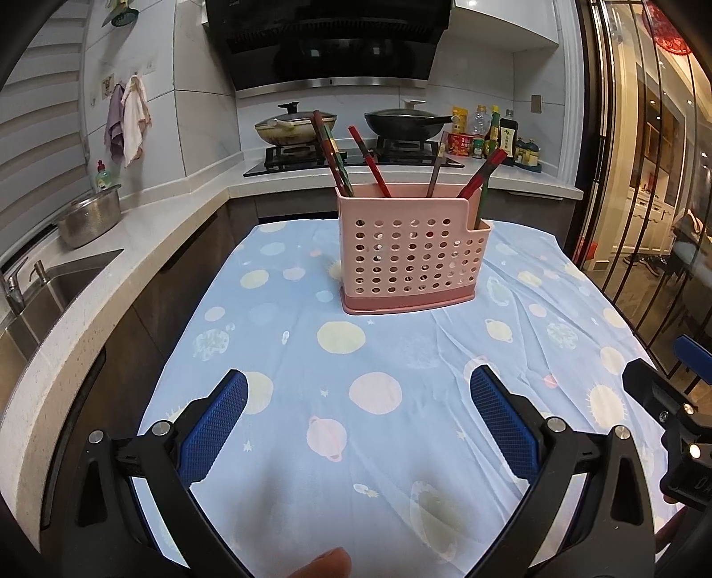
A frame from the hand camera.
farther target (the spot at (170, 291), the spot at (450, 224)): spot at (170, 291)
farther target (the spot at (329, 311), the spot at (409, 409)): spot at (329, 311)
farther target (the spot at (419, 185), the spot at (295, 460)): spot at (419, 185)
